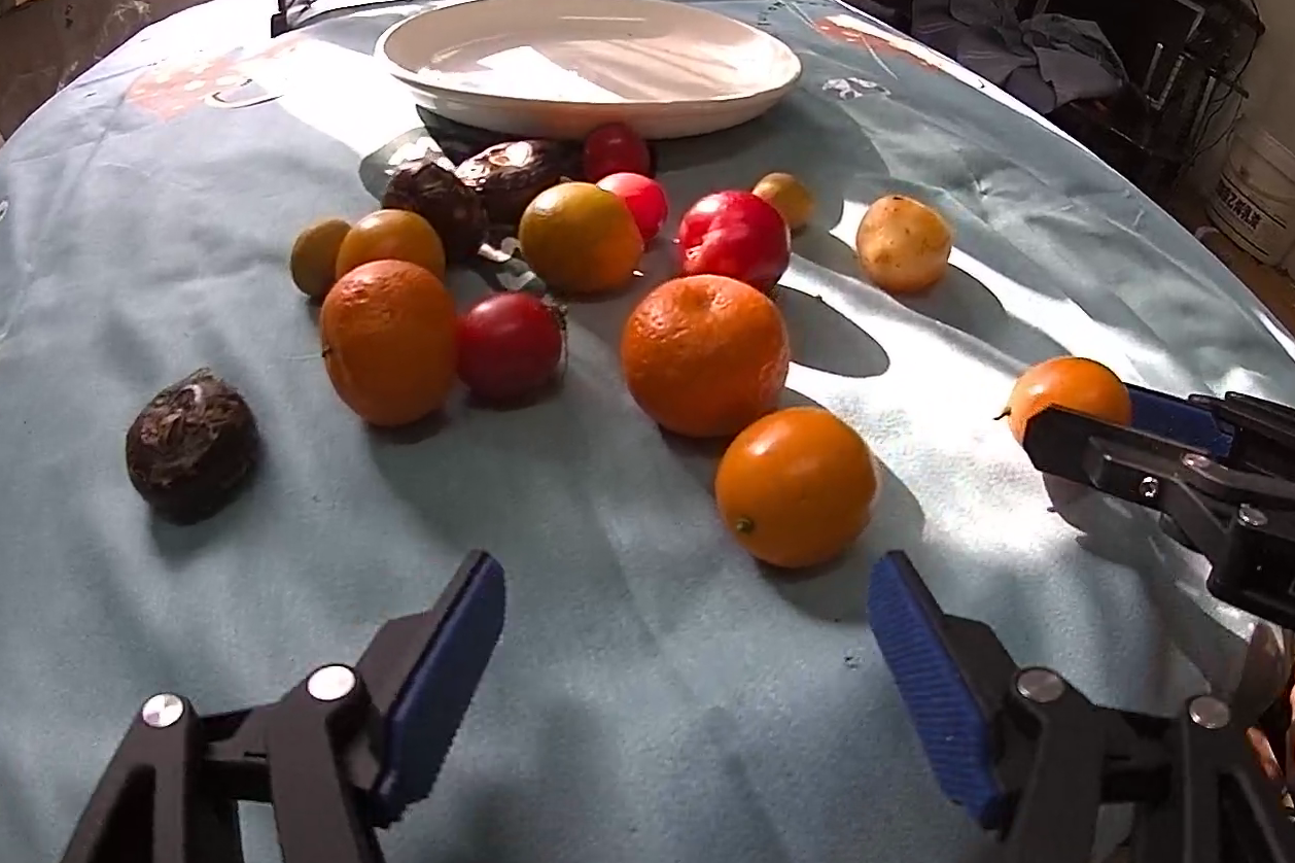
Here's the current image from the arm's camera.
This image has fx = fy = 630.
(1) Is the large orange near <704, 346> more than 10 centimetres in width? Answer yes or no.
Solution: no
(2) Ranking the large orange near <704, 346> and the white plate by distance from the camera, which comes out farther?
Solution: The white plate is the farther one.
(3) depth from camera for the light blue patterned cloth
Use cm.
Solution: 8.9 centimetres or so.
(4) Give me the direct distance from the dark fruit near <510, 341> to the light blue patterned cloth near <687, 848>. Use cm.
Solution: About 13.0 centimetres apart.
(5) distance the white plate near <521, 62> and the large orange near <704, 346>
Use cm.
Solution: It comes to 30.7 centimetres.
